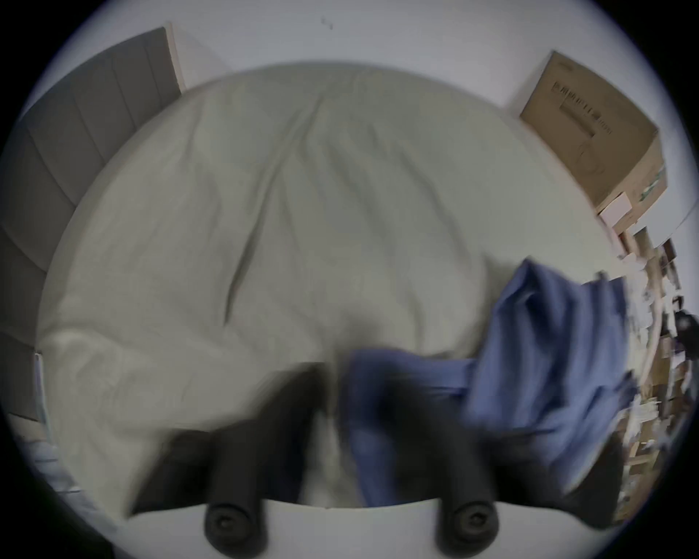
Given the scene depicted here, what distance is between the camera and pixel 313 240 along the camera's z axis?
0.591ft

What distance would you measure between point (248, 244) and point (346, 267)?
89mm

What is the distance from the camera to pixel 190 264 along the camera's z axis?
0.15 meters

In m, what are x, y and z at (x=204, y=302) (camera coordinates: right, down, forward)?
(-0.114, 0.018, 0.136)

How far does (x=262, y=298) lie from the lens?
15.0 centimetres

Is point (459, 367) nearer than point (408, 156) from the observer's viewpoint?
Yes

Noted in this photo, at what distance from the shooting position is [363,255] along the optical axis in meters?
0.18

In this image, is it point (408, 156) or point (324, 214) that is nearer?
point (324, 214)

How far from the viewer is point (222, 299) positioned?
141 mm

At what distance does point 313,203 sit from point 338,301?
10.6 cm

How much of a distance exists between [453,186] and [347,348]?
0.27 m

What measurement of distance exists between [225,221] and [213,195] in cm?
5.0

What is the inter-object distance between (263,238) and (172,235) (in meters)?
0.10

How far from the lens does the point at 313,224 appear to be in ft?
0.62

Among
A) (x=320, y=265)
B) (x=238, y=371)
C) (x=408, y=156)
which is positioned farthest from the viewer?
(x=408, y=156)

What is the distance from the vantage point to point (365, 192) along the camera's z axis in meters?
0.22

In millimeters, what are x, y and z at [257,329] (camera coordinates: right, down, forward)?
(-68, 36, 141)

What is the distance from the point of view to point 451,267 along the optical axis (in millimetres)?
199

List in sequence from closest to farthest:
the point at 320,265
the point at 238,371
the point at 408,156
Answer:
the point at 238,371
the point at 320,265
the point at 408,156

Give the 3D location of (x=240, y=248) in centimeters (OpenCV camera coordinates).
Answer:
(-9.5, -2.8, 16.3)

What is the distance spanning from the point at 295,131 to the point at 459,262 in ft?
1.01

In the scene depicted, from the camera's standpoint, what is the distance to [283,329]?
0.14 metres

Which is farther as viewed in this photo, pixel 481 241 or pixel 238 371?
pixel 481 241
